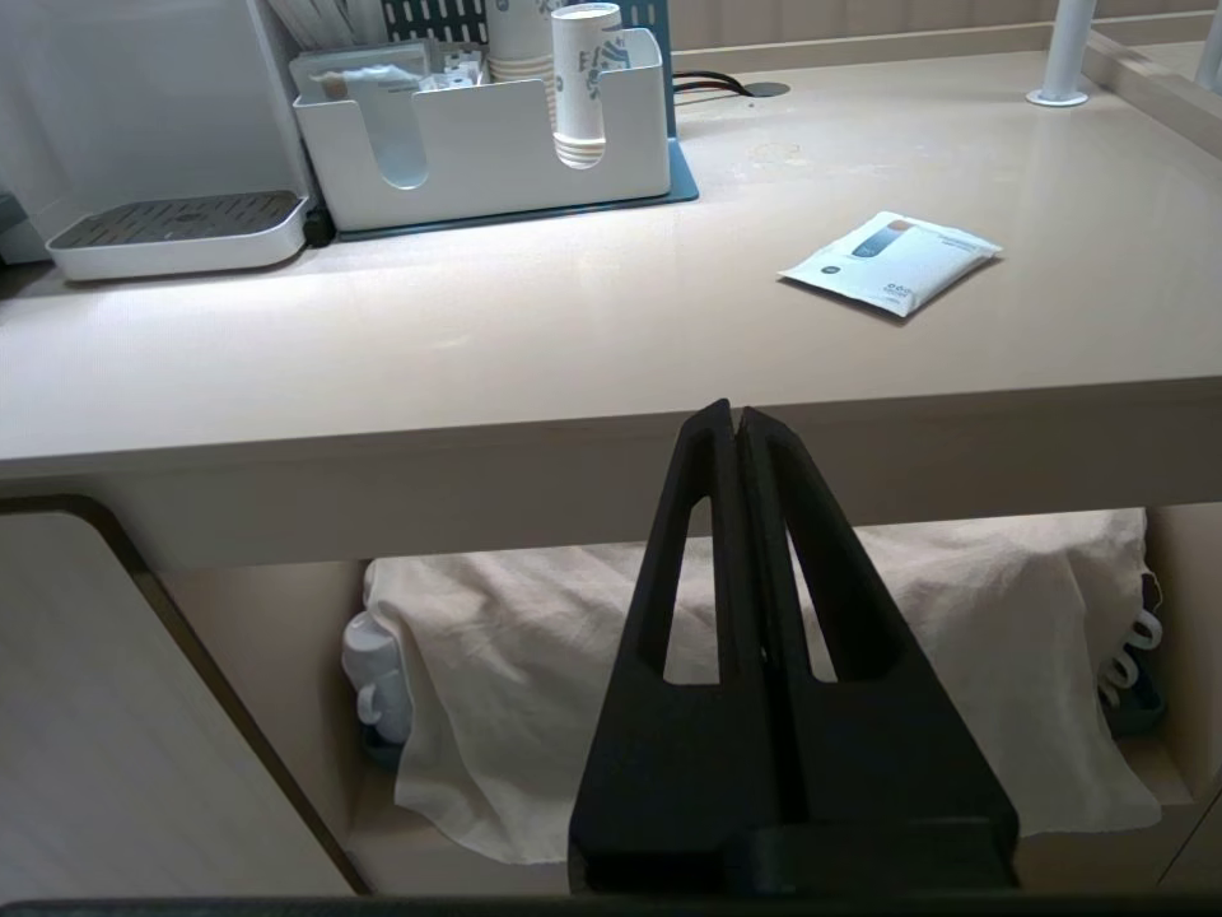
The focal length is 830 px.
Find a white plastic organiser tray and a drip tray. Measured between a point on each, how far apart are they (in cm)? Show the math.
White plastic organiser tray: at (495, 170), depth ~ 65.2 cm
Drip tray: at (224, 231), depth ~ 63.0 cm
Gap across the image ~ 20.9 cm
Depth gap = 65.2 - 63.0 = 2.2 cm
Straight-line distance = sqrt(gap across the image**2 + depth gap**2) = sqrt(20.9**2 + 2.2**2) = 21.0 cm
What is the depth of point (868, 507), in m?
0.496
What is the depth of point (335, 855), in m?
0.768
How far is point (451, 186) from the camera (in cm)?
65.6
